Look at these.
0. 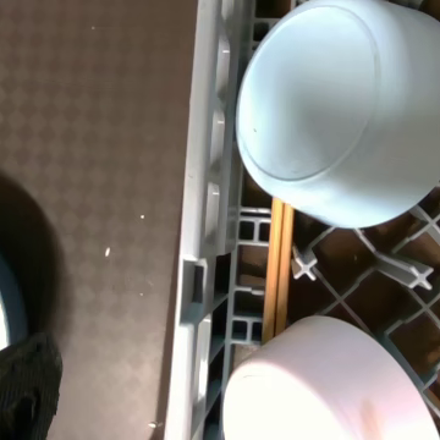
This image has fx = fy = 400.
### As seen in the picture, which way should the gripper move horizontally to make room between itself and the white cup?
left

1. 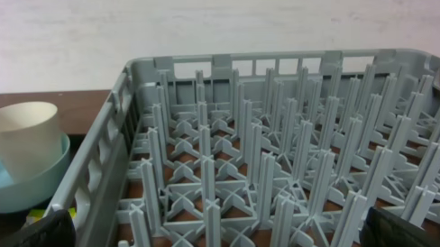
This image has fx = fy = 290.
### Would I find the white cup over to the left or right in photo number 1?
left

